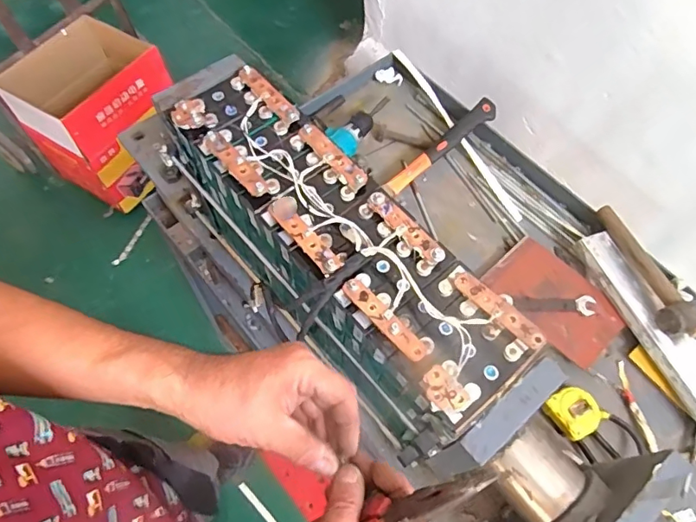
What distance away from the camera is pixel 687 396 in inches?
29.73

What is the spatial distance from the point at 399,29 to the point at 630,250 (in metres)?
1.195

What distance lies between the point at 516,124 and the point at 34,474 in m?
1.527

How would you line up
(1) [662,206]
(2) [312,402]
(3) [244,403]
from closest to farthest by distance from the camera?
(3) [244,403]
(2) [312,402]
(1) [662,206]

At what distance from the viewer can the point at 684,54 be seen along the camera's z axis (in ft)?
3.572

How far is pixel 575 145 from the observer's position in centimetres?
140.0

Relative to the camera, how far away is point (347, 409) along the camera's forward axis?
379mm

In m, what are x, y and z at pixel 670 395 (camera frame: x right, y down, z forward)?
(0.493, 0.206, 0.773)

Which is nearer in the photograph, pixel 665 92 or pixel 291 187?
pixel 291 187

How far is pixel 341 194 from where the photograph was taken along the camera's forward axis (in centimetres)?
58.7

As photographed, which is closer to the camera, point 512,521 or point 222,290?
point 512,521

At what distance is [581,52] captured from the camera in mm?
1301

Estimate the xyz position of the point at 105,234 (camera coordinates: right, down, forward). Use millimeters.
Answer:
(-796, -86, 1682)

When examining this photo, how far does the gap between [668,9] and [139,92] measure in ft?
4.368

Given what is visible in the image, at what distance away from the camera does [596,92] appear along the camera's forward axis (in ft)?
4.239

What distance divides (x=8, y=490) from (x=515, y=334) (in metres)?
0.423

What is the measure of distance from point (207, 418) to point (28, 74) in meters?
1.580

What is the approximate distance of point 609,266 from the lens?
850mm

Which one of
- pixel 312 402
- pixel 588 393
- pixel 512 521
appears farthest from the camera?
pixel 588 393

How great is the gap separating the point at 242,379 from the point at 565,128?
1338 millimetres

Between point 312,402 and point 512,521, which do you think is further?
point 512,521

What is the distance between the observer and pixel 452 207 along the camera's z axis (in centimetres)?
93.8

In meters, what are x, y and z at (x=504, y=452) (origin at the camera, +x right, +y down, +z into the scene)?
(0.166, 0.204, 0.540)
